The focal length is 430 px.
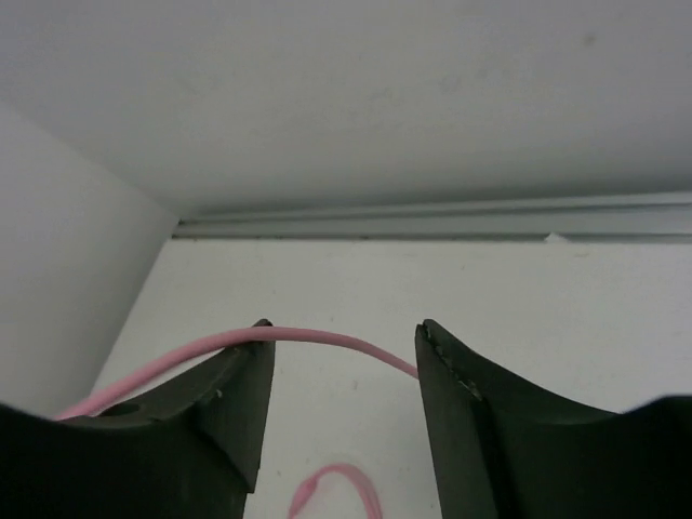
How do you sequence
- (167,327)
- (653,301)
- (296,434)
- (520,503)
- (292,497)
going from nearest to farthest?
(520,503) < (653,301) < (292,497) < (296,434) < (167,327)

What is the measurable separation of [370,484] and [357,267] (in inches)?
8.58

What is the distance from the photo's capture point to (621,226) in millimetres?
355

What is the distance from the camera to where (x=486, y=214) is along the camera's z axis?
1.433 ft

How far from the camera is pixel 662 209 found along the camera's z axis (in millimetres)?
349

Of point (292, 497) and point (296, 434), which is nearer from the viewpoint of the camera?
point (292, 497)

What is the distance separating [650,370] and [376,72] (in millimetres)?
307

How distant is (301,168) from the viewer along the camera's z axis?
53.0cm

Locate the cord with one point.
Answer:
[324,337]

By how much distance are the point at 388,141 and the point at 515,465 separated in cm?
39.9

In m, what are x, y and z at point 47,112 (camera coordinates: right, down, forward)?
(-0.438, -0.223, 0.619)

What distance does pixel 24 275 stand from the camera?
65.9 cm

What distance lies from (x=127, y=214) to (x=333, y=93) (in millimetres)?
545

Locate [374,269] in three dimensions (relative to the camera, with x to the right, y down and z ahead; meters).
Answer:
(0.030, 0.005, 0.462)

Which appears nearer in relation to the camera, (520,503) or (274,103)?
(520,503)

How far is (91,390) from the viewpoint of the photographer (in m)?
0.697

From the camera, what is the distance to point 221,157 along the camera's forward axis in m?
0.569

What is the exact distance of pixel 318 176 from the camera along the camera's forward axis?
21.08 inches
